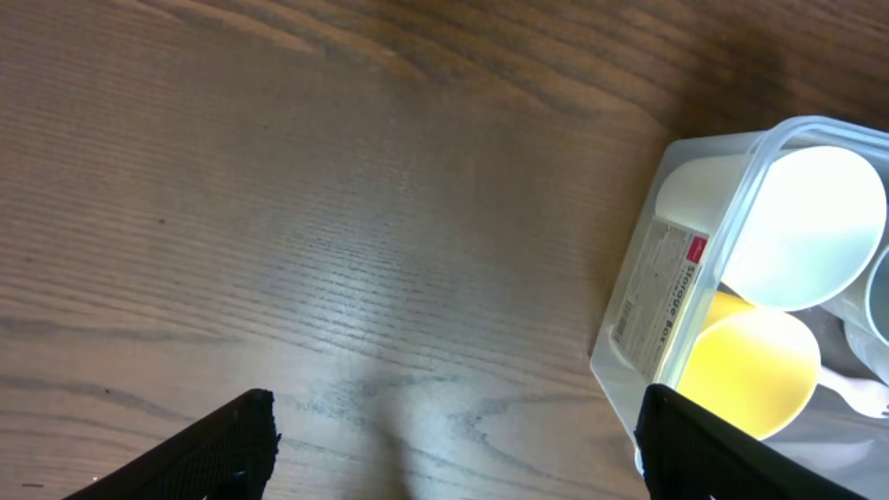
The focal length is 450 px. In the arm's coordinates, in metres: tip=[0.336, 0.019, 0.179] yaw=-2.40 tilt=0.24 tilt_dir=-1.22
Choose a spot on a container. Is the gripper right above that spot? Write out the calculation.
Container: pixel (828, 422)
Spot straight below the gripper: (417, 234)
Offset right in the image ≈ 0.314 m
Offset up in the image ≈ -0.149 m
Image right, in the arm's axes = (cos(yaw), sin(yaw)) = (cos(-2.40), sin(-2.40)) = (-0.737, -0.675)
Image up, in the arm's axes = (-sin(yaw), cos(yaw)) = (0.675, -0.737)
Move = offset right × image right + offset up × image up = 0.314 × (-0.737, -0.675) + (-0.149) × (0.675, -0.737) = (-0.332, -0.102) m
Goal = tip + move = (0.336, 0.019) + (-0.332, -0.102) = (0.004, -0.083) m
Distance to move = √((-0.332)² + (-0.102)²) = 0.347 m
Lined up (within 0.02 m)? 0.347 ≥ 0.02, so no
